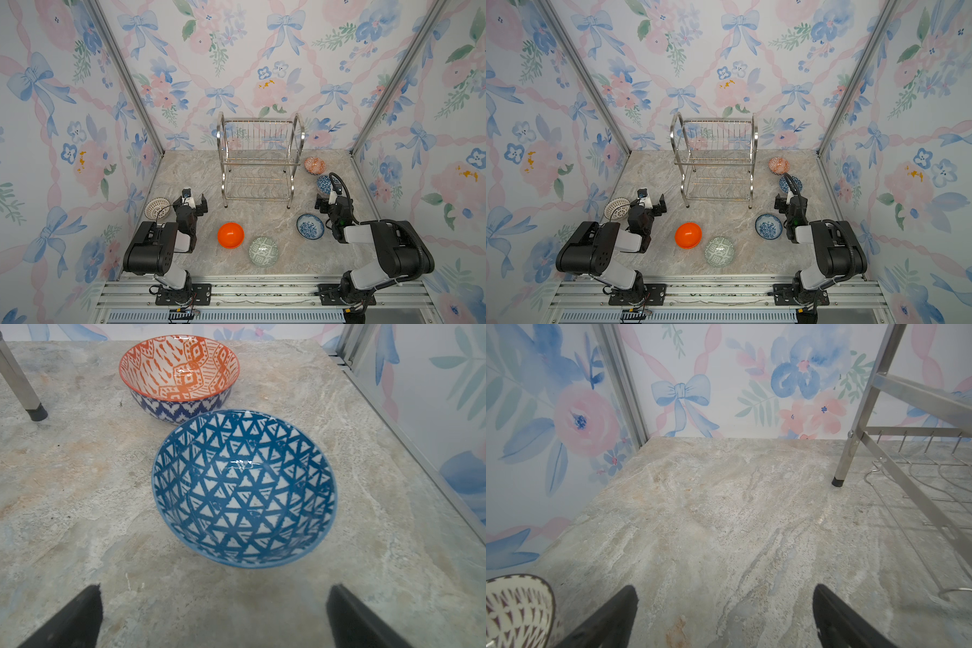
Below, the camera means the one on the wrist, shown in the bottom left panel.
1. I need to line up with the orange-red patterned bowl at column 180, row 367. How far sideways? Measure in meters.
left: 0.04
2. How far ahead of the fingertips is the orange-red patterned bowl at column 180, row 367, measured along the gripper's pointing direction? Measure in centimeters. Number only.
24
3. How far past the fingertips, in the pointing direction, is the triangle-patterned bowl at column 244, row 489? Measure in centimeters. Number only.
11
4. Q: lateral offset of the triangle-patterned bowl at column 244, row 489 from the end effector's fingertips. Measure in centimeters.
right: 3
